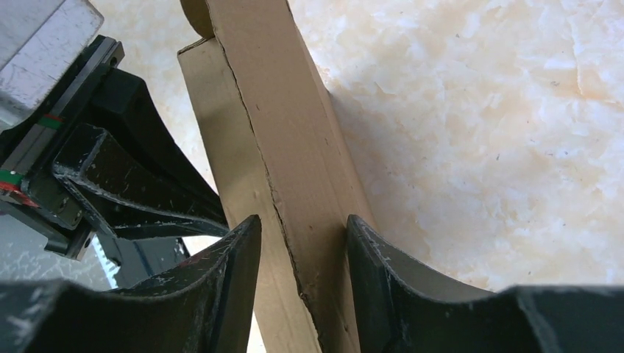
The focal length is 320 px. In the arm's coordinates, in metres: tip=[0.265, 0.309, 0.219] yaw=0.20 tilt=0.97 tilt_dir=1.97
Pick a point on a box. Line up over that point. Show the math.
Box: pixel (285, 173)
Going straight down, the gripper lands at: (303, 222)
Error right in the picture ≈ -0.007 m
Error up in the picture ≈ 0.022 m
Picture right, in the arm's axes = (cos(yaw), sin(yaw)) = (cos(0.20), sin(0.20)) = (0.980, 0.199)
Picture up, in the arm's axes = (-sin(yaw), cos(yaw)) = (-0.199, 0.980)
Move = error right × picture right + error up × picture up = -0.007 × (0.980, 0.199) + 0.022 × (-0.199, 0.980) = (-0.011, 0.020) m
New position = tip + move = (0.265, 0.309) + (-0.011, 0.020) = (0.254, 0.329) m
Length of the move = √((-0.011)² + 0.020²) = 0.023 m
Already lined up (within 0.02 m)? 0.023 ≥ 0.02, so no
